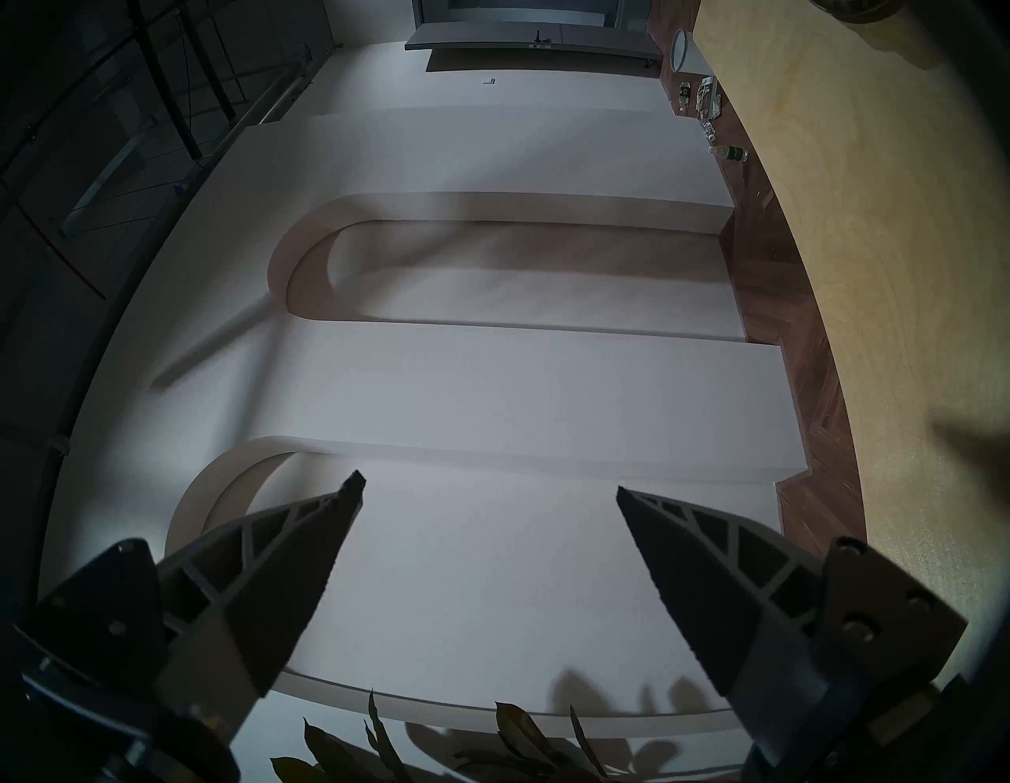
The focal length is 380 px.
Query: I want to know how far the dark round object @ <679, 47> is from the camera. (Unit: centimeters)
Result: 164.5 cm
